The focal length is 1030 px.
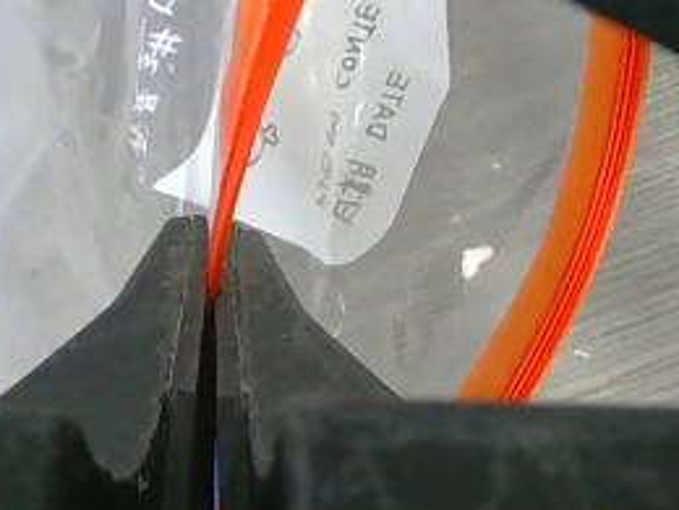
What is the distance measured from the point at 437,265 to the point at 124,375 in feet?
0.686

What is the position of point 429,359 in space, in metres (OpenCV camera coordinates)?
(0.024, 0.028, 0.294)

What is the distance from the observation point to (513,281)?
0.293 m

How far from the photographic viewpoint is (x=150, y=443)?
0.074 metres

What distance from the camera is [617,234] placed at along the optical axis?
0.960ft

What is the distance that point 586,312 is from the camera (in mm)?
293

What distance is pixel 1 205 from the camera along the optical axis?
298mm

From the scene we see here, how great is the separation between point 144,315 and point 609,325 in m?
0.208

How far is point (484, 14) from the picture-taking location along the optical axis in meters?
0.294

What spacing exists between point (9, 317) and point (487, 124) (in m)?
0.149

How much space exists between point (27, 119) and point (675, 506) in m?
0.287

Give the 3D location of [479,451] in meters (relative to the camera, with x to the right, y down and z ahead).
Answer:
(0.005, 0.006, 0.036)

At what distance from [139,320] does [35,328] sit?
20.5cm

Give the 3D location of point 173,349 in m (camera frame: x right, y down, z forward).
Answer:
(-0.016, 0.009, 0.097)

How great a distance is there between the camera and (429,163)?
29.5 centimetres

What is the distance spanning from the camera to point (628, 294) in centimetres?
29.2

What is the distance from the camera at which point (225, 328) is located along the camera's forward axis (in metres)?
0.106
